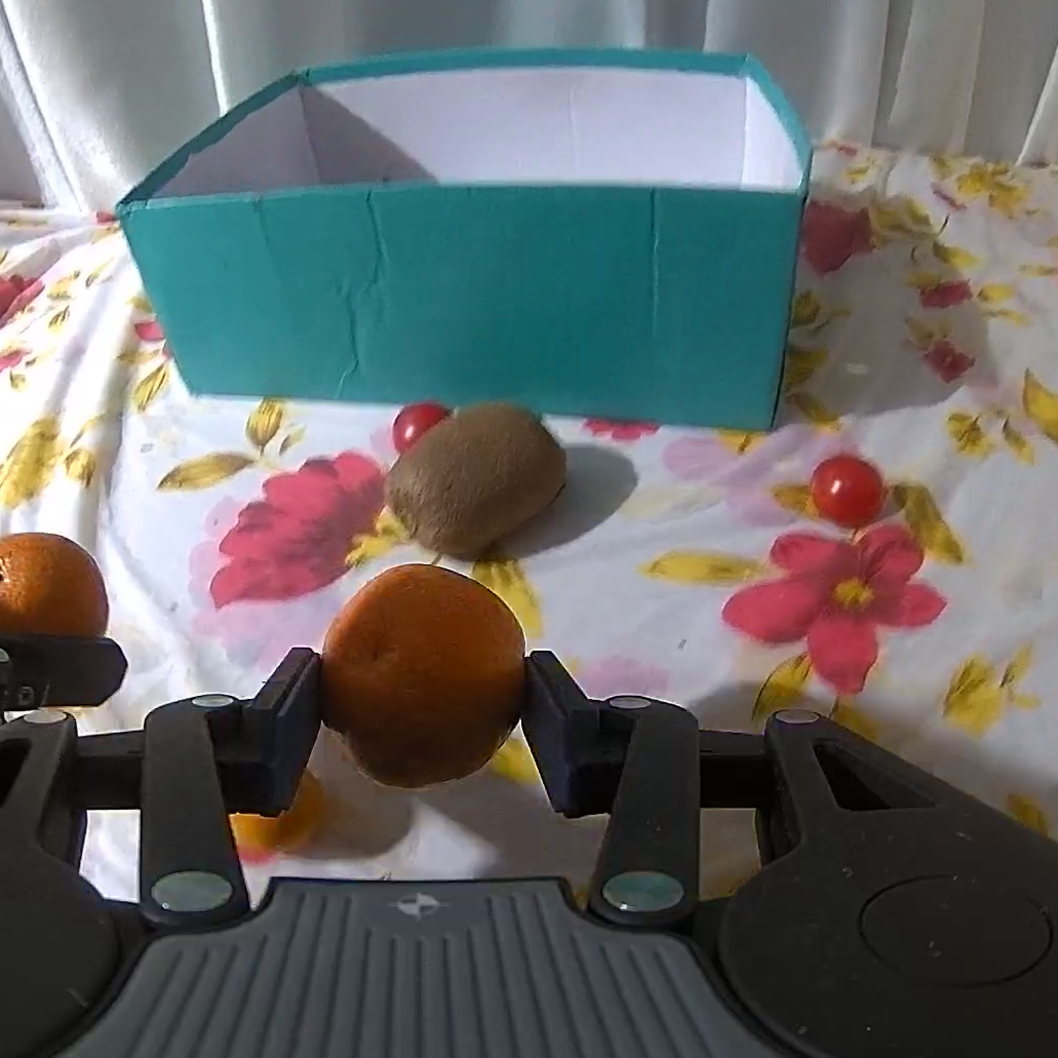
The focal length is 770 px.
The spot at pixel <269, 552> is 0 mm above the table.
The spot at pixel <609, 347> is 38 mm above the table.
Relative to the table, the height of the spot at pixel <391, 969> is 159 mm.
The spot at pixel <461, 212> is 97 mm above the table.
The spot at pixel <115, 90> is 116 mm above the table.
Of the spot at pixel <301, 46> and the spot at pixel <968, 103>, the spot at pixel <968, 103> is lower.
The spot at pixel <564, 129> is 54 mm above the table.
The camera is 218 mm above the table.
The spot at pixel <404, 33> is 107 mm above the table.
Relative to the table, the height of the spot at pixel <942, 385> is 0 mm.
